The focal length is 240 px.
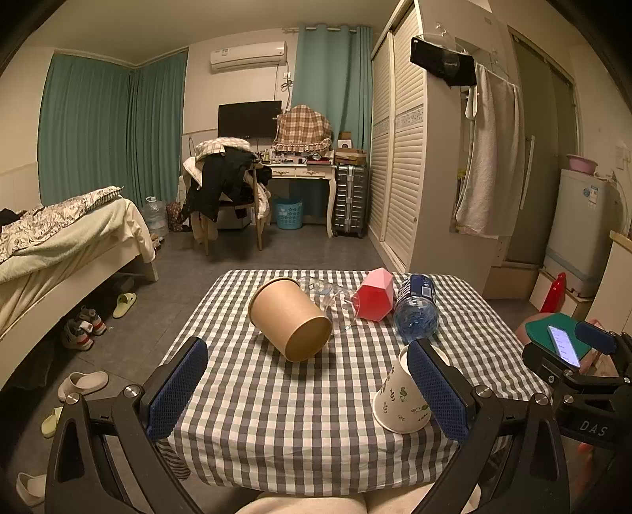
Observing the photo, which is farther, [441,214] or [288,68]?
[288,68]

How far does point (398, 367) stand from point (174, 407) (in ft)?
0.627

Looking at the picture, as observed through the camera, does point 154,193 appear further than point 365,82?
Yes

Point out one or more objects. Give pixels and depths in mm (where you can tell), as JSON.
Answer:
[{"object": "brown paper tub", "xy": [290, 318], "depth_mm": 282}, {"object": "red-pink box", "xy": [375, 295], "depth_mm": 372}, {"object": "blue water bottle", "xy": [417, 308]}, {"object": "checked tablecloth", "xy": [277, 395], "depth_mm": 255}]

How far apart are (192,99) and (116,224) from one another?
2.321 m

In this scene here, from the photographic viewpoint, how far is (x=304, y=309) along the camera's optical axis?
0.292m

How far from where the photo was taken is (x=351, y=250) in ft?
6.951

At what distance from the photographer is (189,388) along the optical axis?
8.3 cm

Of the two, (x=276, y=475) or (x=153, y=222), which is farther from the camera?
(x=153, y=222)

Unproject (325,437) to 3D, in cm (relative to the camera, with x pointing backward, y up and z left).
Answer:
(-20.7, -17.0, -1.9)

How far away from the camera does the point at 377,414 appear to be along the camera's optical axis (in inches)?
8.83

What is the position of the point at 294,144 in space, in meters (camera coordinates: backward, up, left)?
(-2.265, 1.305, 0.132)

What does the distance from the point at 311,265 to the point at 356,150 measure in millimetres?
1200

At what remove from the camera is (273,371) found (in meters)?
0.288

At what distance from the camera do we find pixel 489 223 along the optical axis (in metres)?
1.079

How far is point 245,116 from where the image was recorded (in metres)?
2.273

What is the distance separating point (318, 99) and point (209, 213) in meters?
1.786

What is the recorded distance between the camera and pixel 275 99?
7.265 feet
